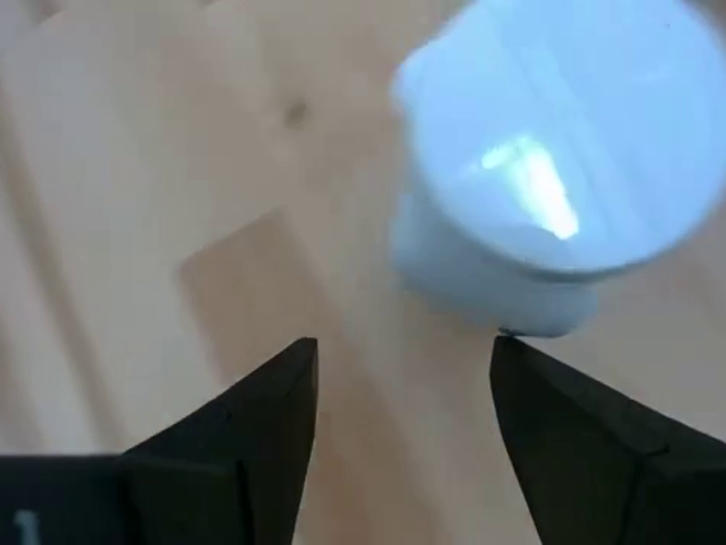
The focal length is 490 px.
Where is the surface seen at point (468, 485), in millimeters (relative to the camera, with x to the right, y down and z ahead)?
(28, 58, 133)

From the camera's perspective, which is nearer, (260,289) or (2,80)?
(260,289)

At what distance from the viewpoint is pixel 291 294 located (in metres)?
0.146

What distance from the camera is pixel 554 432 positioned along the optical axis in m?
0.077

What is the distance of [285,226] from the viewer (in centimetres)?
14.8

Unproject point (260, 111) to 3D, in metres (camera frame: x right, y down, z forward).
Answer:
(-0.032, -0.050, 0.154)

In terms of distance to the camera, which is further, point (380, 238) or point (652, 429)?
point (380, 238)

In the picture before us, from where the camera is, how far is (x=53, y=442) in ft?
0.490

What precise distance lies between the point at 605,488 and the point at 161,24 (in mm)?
178

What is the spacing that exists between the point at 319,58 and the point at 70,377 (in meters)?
0.126

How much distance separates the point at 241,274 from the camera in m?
0.148

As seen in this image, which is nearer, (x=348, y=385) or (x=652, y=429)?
(x=652, y=429)

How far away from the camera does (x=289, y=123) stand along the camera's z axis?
15.2cm

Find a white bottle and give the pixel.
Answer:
(560,158)

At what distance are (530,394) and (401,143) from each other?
0.088m

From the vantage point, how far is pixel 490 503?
13.1 centimetres

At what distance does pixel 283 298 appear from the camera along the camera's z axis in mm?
146
